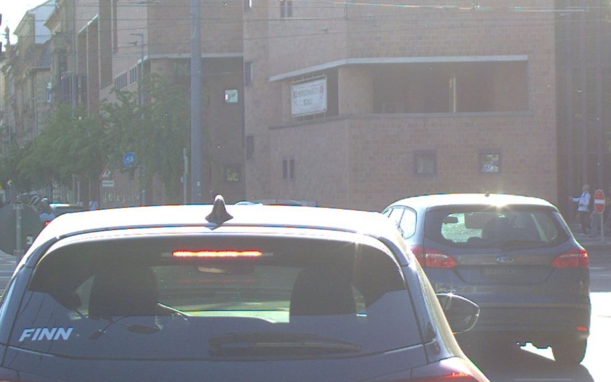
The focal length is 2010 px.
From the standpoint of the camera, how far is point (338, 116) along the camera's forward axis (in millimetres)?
78212

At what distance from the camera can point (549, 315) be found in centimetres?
1596

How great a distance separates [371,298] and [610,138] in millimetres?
70961

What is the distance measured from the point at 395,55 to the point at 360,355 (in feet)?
228

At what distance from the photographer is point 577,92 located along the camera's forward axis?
75.1 m

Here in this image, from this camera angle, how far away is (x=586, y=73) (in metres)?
74.8

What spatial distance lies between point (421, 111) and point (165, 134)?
1072 centimetres

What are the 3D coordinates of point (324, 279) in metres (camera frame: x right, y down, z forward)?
(0.05, 0.25, 5.80)

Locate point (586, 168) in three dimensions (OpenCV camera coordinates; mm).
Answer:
(10420, -826, 74660)

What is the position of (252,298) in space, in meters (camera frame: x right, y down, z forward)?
(-0.15, 0.30, 5.69)

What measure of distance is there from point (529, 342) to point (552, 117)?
2321 inches

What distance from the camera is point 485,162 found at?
74564mm

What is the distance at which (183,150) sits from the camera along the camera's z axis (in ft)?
256

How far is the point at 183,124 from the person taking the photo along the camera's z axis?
78.6 metres

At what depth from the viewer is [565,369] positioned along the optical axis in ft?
55.3

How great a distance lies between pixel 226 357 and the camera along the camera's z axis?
17.5ft
